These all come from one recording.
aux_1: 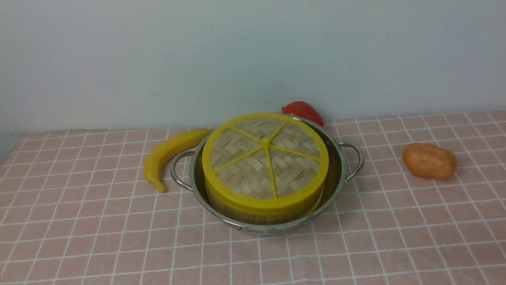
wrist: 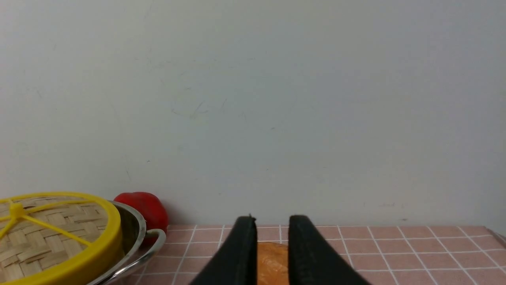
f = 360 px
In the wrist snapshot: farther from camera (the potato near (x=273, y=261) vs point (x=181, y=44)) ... Point (x=181, y=44).
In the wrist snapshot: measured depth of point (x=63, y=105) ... 57.6 cm.
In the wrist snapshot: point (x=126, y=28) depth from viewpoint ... 54.3 cm.
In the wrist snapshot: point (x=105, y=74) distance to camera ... 56.2 cm.
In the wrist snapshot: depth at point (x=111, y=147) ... 59.4 cm.
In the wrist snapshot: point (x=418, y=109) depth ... 55.9 cm.
